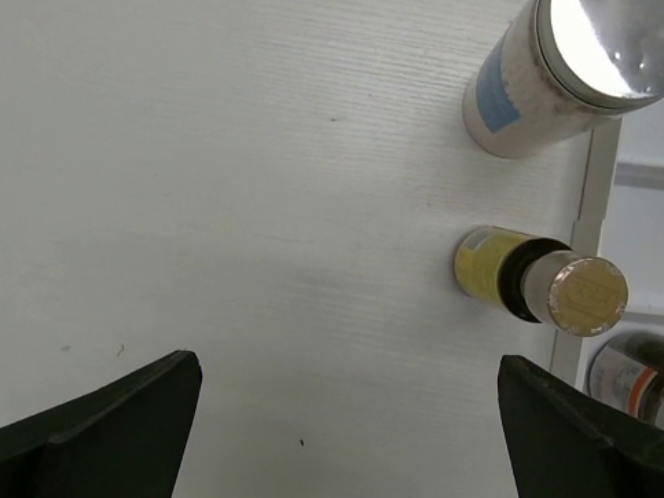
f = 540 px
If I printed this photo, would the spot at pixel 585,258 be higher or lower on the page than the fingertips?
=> higher
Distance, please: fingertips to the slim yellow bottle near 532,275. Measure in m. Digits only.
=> 0.087
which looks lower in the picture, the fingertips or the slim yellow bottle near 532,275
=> the fingertips
